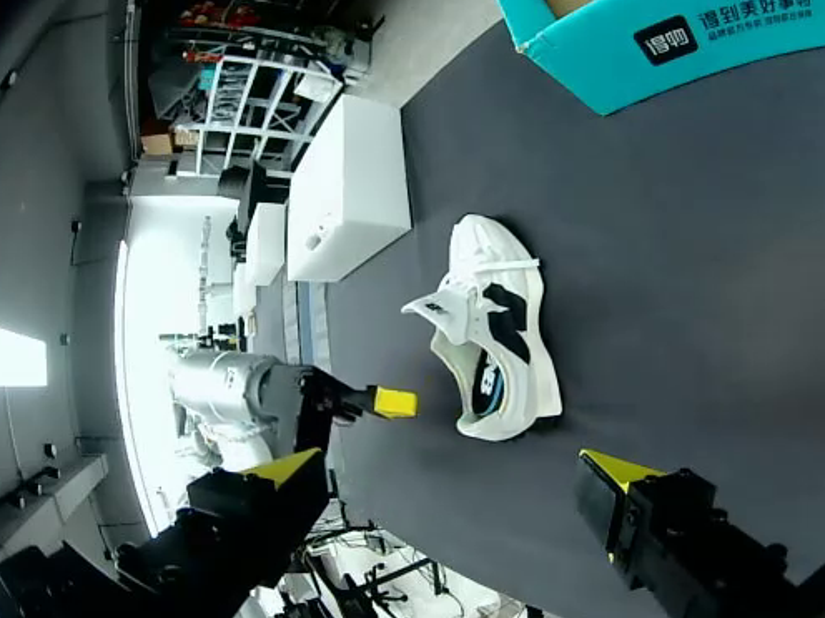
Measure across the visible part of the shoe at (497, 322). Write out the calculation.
Actual size ≈ 14.2 cm
Edges: (434, 352), (541, 302)
Size in pixels = √((541 - 434)² + (352 - 302)²) = 118 px
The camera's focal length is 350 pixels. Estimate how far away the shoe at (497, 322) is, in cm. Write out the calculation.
Depth = focal length · actual size / size in pixels = 350 · 14.2 / 118 = 42.1 cm
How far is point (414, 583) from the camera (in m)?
2.213
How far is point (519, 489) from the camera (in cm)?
45.3
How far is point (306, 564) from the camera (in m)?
1.752
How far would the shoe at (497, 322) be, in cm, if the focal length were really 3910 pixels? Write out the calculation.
Depth = focal length · actual size / size in pixels = 3910 · 14.2 / 118 = 470.5 cm
